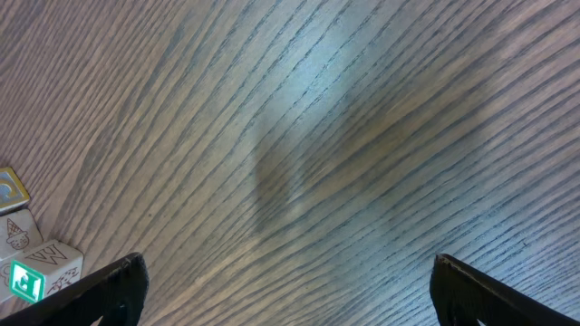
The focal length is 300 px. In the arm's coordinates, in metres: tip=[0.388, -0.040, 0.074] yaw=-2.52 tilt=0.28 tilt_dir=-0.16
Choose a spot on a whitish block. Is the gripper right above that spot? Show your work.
Whitish block: at (21, 238)
Spot straight below the gripper: (316, 188)
Gap right in the picture: about -0.227 m
Gap up in the picture: about -0.054 m
Picture right, in the arm's axes = (cos(yaw), sin(yaw)) = (cos(-2.52), sin(-2.52)) = (-0.813, -0.582)
Picture up, in the arm's axes = (-sin(yaw), cos(yaw)) = (0.582, -0.813)
Move = gap right * picture right + gap up * picture up = -0.227 * (-0.813, -0.582) + (-0.054) * (0.582, -0.813) = (0.153, 0.176) m
Goal = tip + move = (0.388, -0.040) + (0.153, 0.176) = (0.541, 0.136) m
Distance to move = sqrt(0.153^2 + 0.176^2) = 0.233 m
Lined up (within 0.02 m)? 0.233 >= 0.02, so no
